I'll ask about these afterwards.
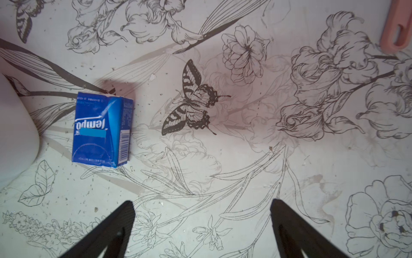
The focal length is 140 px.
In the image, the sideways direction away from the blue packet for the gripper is right.
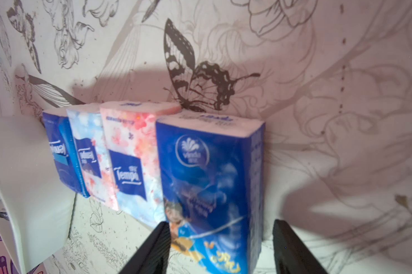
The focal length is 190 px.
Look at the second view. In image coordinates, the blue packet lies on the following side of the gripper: left.
